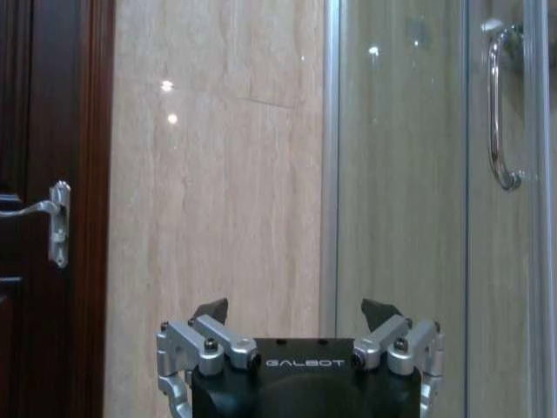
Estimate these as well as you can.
* **the point at (x=402, y=83) z distance from camera:** 550 mm
* **further back: the point at (x=215, y=259) or the point at (x=399, y=163):** The point at (x=215, y=259)
* **more remote of the point at (x=526, y=259) and the point at (x=88, y=272):** The point at (x=88, y=272)
* **distance between the point at (x=88, y=272) and the point at (x=526, y=259):** 704 mm
* **the point at (x=159, y=239) camera range:** 603 mm
* **the point at (x=168, y=257) camera depth:** 607 mm
* **the point at (x=399, y=163) distance from the point at (x=215, y=259):** 415 mm
